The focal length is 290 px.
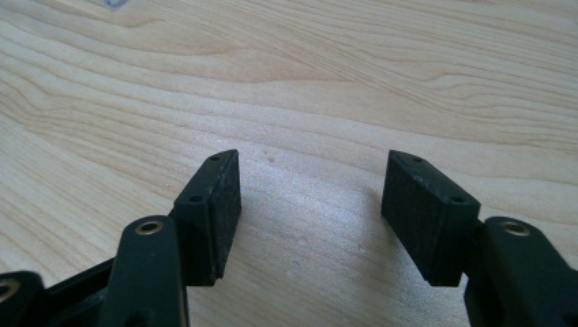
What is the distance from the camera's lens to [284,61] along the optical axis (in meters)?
0.144

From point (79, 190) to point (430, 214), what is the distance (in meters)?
0.120

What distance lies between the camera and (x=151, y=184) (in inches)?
4.41

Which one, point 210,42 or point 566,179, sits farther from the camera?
point 210,42

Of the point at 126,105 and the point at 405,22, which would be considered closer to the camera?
the point at 126,105

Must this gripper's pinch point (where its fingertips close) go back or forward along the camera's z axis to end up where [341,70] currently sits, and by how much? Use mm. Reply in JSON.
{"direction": "forward", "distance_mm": 32}

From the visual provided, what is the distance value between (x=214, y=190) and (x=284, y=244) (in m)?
0.043

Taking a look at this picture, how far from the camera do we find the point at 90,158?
0.117 m

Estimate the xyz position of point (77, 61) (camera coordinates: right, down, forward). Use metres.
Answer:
(-0.103, -0.050, 0.144)

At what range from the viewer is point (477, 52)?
14.9 cm

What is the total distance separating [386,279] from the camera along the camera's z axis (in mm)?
96

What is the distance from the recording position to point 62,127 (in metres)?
0.125

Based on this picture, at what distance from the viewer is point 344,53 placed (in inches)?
5.80

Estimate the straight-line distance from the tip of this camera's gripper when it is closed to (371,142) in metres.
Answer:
0.032

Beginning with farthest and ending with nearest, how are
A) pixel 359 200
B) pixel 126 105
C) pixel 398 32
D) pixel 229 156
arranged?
pixel 398 32, pixel 126 105, pixel 359 200, pixel 229 156

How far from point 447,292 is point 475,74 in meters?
0.105

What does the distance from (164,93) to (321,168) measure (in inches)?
3.13

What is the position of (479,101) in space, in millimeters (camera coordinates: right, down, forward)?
(88, -28, 133)

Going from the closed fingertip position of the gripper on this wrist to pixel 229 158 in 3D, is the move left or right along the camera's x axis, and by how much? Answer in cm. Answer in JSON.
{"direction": "left", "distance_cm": 2.5}

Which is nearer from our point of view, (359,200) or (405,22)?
(359,200)

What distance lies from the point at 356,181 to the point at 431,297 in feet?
0.149

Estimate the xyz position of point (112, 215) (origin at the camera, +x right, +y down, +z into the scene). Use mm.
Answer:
(-63, 19, 106)

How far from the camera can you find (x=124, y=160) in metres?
0.117

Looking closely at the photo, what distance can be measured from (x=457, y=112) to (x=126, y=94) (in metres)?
0.150

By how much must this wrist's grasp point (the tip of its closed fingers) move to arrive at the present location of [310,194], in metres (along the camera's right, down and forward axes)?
(0.000, 0.008, 0.000)

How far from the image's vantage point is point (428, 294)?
0.094 meters

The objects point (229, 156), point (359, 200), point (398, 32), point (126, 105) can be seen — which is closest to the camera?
point (229, 156)
